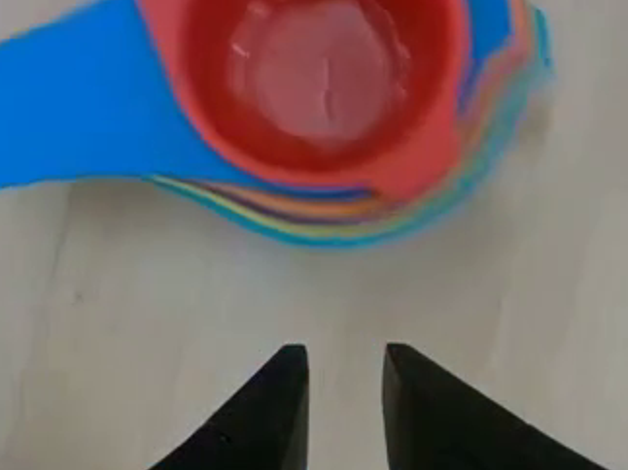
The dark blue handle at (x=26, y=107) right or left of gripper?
Left
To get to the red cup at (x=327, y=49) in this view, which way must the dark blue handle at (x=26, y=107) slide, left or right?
Right
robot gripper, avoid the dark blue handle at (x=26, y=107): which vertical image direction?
Down
